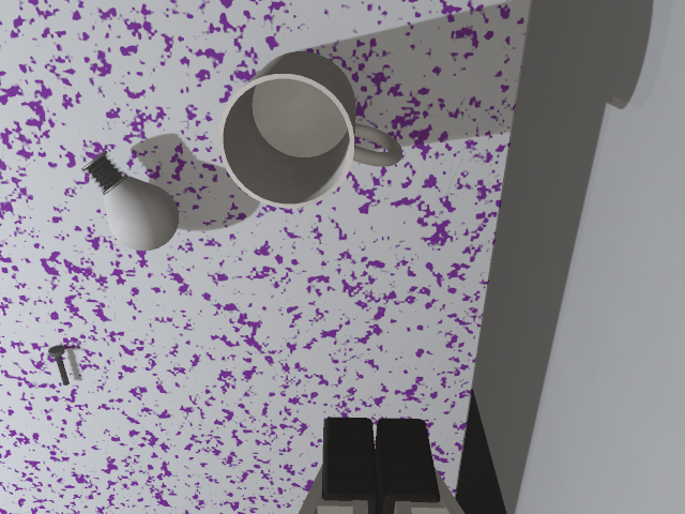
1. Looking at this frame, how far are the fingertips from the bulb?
38.4 cm
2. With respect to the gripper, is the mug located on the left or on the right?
left
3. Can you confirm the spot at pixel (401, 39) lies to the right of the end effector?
yep
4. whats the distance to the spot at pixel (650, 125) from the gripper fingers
40.9 cm
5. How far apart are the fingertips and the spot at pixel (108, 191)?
40.2 cm
